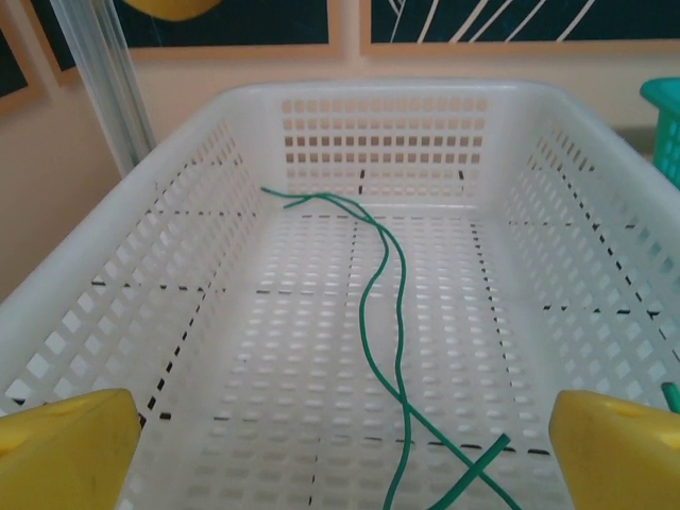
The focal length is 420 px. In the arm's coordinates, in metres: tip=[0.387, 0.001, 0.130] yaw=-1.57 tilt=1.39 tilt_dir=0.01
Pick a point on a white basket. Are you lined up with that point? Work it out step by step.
White basket: at (159, 202)
Going straight down, the gripper lands: below the picture
Error right in the picture ≈ -0.104 m
Error up in the picture ≈ 0.154 m
Picture right, in the arm's axes = (cos(yaw), sin(yaw)) = (cos(-1.57), sin(-1.57)) = (0.001, -1.000)
Picture up, in the arm's axes = (-sin(yaw), cos(yaw)) = (1.000, 0.001)
Move = error right × picture right + error up × picture up = -0.104 × (0.001, -1.000) + 0.154 × (1.000, 0.001) = (0.154, 0.104) m
Target = tip + move = (0.387, 0.001) + (0.154, 0.104) = (0.541, 0.105) m
Length of the move = √(0.154² + 0.104²) = 0.186 m
Lined up (within 0.02 m)? 0.186 ≥ 0.02, so no
